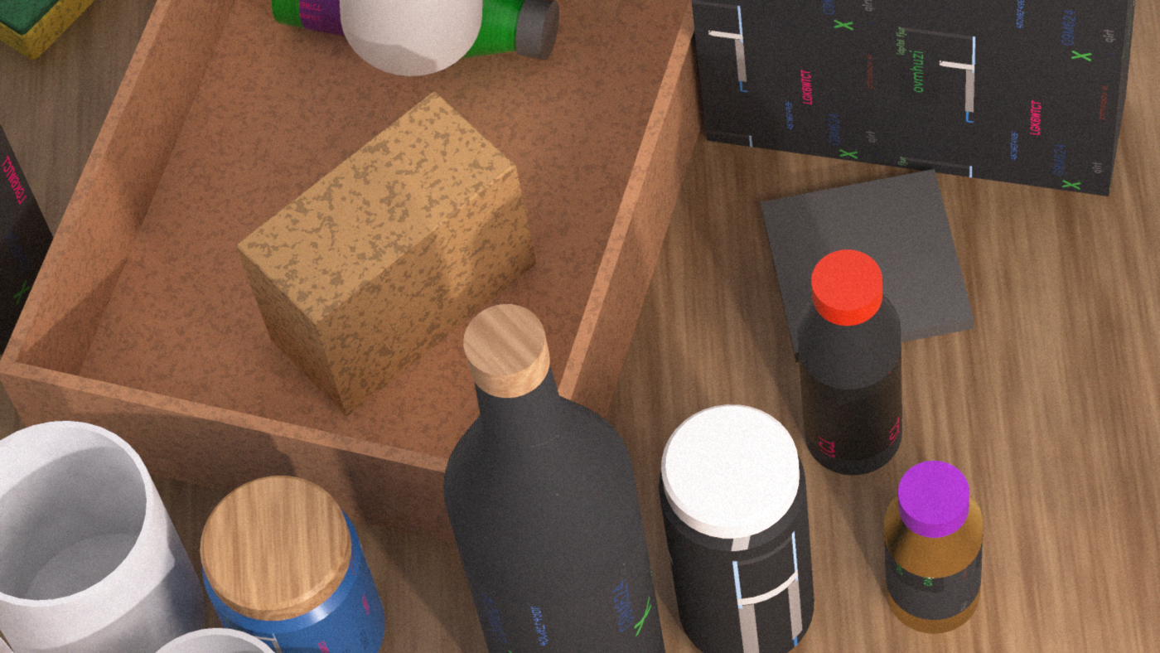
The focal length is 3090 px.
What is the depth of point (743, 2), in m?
1.412
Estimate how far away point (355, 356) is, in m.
1.428
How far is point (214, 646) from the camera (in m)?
1.323
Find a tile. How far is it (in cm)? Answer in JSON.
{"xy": [882, 232], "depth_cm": 147.6}
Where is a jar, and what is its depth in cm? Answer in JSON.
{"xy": [737, 531], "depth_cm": 126.3}
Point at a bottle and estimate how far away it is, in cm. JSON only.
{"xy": [850, 366], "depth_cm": 133.8}
